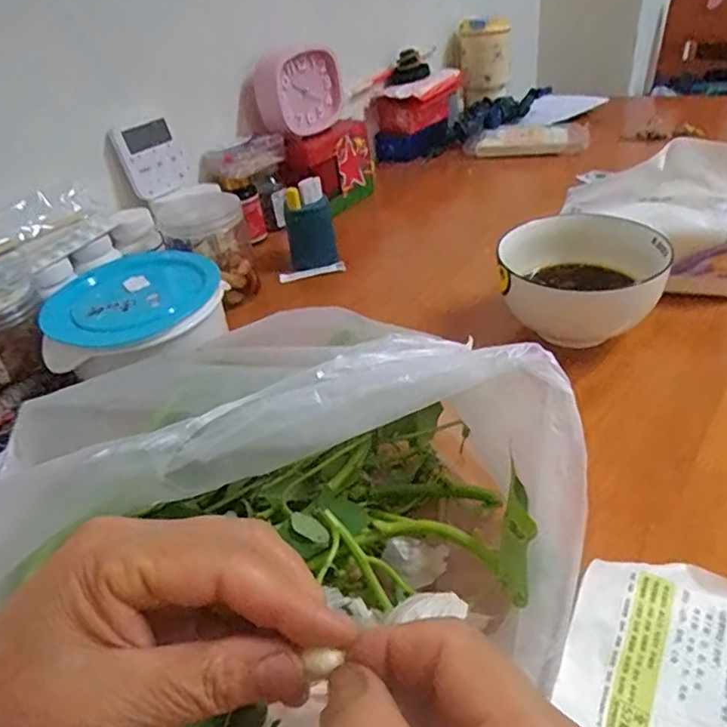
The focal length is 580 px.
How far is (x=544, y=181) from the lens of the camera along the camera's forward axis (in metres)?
0.924

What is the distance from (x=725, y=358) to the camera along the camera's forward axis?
1.576 feet

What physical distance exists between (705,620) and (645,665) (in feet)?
0.131

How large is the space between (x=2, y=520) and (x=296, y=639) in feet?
0.543

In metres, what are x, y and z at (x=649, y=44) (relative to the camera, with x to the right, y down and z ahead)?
(0.711, -0.794, 1.451)

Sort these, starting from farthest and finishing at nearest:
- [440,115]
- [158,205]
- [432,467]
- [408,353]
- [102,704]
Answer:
1. [440,115]
2. [158,205]
3. [432,467]
4. [408,353]
5. [102,704]

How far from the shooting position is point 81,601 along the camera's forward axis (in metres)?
0.177

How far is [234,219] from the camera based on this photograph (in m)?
0.643

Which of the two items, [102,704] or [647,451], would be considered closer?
[102,704]

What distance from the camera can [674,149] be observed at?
530 millimetres

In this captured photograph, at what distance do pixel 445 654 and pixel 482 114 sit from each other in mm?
1048

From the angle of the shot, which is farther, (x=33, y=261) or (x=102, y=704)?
(x=33, y=261)

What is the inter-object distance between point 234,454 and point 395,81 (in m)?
0.905

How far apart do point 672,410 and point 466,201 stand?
59.3cm

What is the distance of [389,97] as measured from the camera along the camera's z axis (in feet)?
3.291

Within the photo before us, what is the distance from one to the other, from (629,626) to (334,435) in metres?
0.176

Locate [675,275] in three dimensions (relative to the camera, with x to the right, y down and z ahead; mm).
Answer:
(290, -82, 542)

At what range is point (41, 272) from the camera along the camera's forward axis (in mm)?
578

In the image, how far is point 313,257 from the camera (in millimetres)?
710

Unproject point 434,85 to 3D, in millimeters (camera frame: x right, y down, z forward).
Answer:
(120, -469, 988)

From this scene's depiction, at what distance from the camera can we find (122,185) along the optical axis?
669 mm

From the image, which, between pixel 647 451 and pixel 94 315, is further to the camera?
pixel 94 315

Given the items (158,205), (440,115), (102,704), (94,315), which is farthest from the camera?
(440,115)
